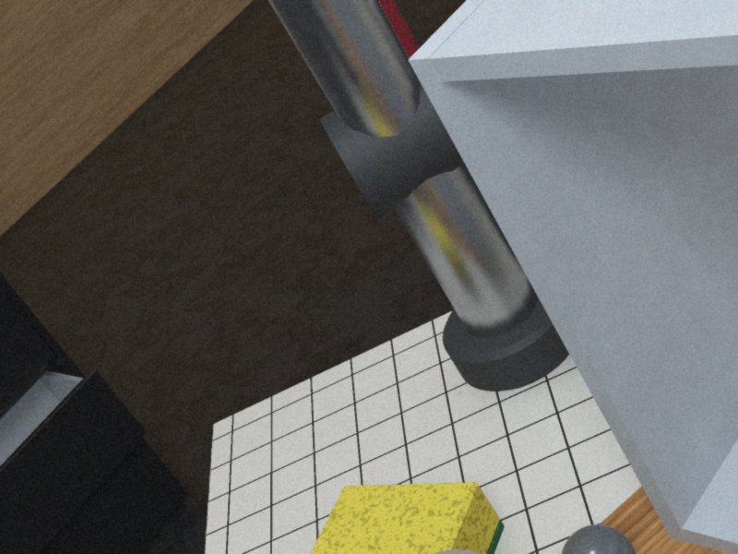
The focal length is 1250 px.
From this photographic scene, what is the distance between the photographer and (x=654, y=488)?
0.642 m

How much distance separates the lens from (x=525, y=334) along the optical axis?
81.4 centimetres

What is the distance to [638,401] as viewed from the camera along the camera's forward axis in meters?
0.622

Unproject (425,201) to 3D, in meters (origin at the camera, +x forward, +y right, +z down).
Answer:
(0.771, 0.035, -0.046)

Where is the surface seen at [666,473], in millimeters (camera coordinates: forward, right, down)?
(642, 153, 101)

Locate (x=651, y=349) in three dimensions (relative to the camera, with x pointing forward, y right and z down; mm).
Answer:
(626, 142, 36)

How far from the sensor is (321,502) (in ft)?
2.759

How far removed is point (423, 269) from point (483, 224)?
143.2cm

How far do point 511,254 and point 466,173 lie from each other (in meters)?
0.069

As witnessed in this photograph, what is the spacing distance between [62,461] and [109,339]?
82.0 centimetres

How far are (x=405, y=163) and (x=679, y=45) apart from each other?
33.6cm

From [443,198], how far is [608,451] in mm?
183

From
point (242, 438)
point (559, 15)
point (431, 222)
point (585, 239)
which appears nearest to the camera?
point (559, 15)

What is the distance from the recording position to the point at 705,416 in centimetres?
66.1

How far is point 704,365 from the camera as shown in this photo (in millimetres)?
657

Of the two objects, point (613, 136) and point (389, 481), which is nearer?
point (613, 136)

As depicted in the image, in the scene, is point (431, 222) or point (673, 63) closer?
point (673, 63)

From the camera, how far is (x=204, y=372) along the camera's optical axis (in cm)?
232.1

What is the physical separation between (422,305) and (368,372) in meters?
1.207

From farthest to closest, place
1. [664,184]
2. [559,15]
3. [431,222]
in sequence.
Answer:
[431,222]
[664,184]
[559,15]

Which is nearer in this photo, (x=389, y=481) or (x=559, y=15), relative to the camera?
(x=559, y=15)

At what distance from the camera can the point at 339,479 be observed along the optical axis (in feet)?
2.790

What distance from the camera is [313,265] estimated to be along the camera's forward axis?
2436 millimetres
